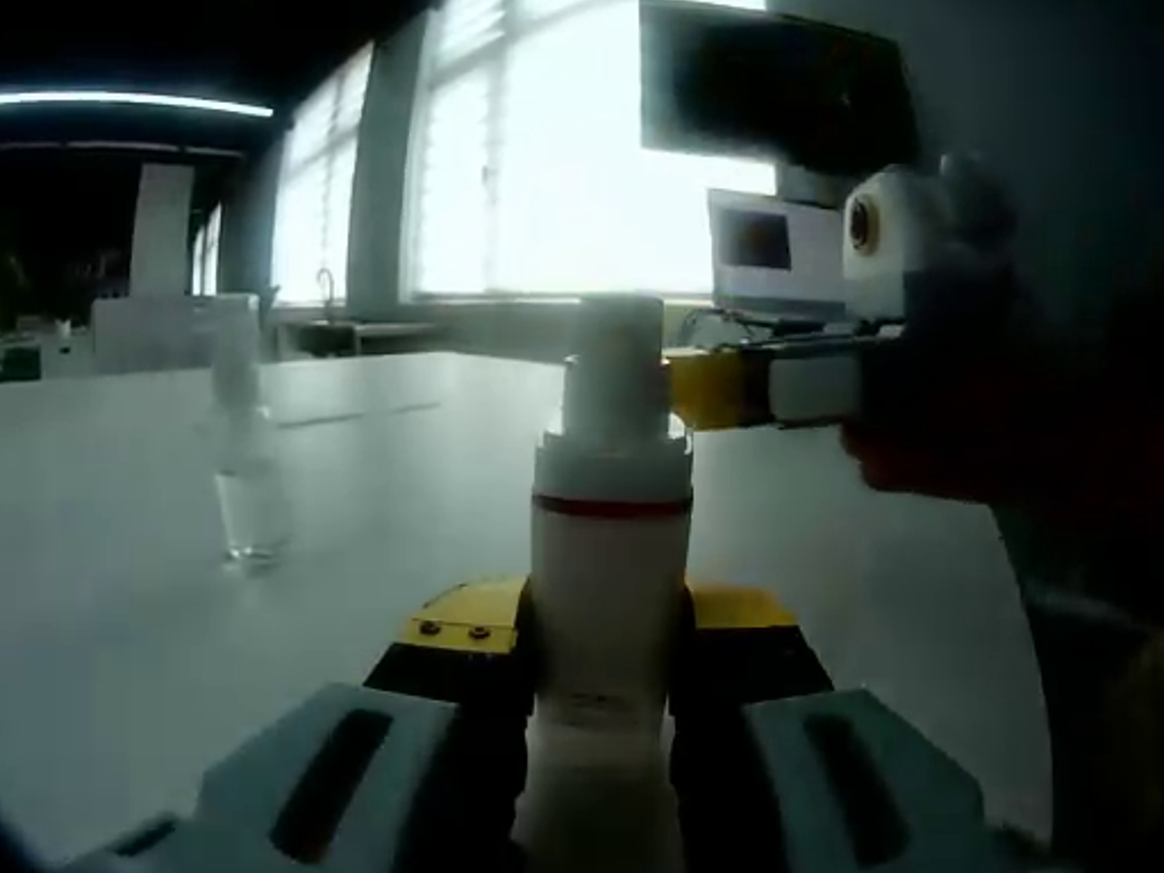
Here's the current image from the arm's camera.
[request] the pale pump bottle at (614,460), width
[reply] 3.1cm
[request] I'd like the distance from the camera to the pale pump bottle at (614,460).
[reply] 8.7cm
